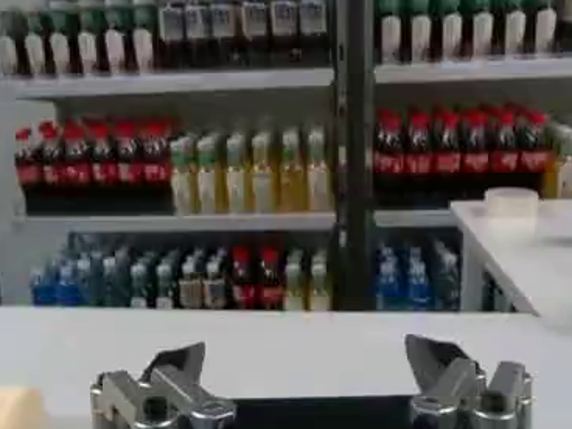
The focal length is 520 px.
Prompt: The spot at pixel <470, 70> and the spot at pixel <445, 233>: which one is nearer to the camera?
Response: The spot at pixel <470, 70>

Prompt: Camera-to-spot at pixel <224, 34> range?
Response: Around 1.31m

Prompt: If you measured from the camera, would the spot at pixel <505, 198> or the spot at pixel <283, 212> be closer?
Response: The spot at pixel <505, 198>

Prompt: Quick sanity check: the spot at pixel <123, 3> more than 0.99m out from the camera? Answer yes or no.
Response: Yes

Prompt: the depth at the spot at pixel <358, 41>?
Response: Around 1.14m

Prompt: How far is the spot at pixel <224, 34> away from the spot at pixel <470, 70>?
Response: Around 0.61m

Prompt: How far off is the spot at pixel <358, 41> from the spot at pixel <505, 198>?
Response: Around 0.46m

